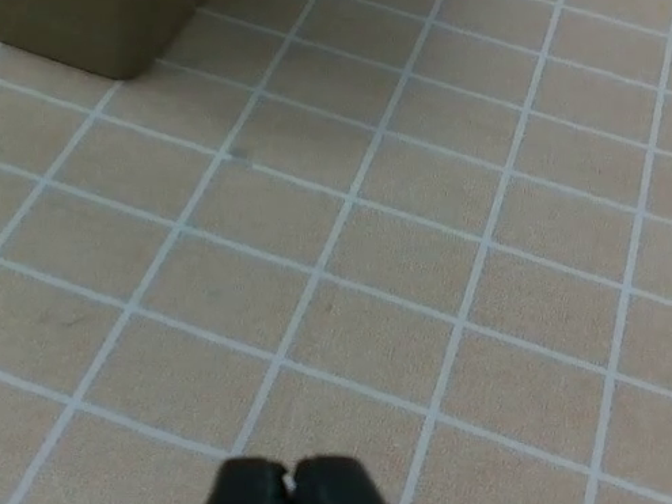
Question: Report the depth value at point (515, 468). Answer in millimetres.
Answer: About 355 millimetres from the camera.

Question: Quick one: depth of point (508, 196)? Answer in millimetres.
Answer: I'd say 437 millimetres.

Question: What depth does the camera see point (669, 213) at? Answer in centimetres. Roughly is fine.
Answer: About 45 centimetres from the camera.

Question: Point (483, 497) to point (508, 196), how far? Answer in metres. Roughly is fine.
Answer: Close to 0.13 metres.

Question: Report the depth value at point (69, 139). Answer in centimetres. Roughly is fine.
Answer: It's 42 centimetres away.

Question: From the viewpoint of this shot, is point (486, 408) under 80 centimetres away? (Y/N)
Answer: Y

